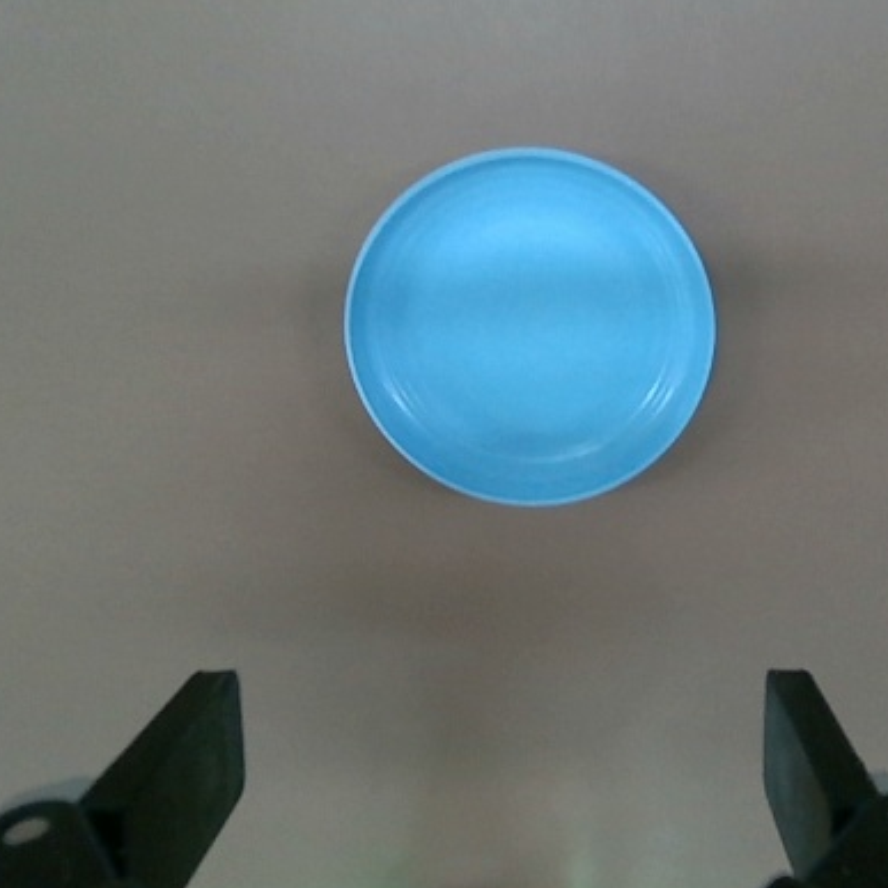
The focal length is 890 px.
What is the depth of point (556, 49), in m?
0.460
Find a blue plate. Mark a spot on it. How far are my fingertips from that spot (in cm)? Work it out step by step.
Where the fingertips would meet: pixel (506, 690), depth ≈ 16.4 cm
Blue plate: pixel (533, 299), depth ≈ 49.1 cm
Forward = object depth − fingertip depth = 49.1 − 16.4 = 32.7 cm
Right of the fingertips ≈ -0.6 cm
Down from the fingertips ≈ -9.2 cm
Straight-line distance = √(forward² + right² + down²) = √(32.7² + (-0.6)² + (-9.2)²) = 34.0 cm
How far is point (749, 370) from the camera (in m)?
0.510
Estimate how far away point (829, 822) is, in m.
0.115
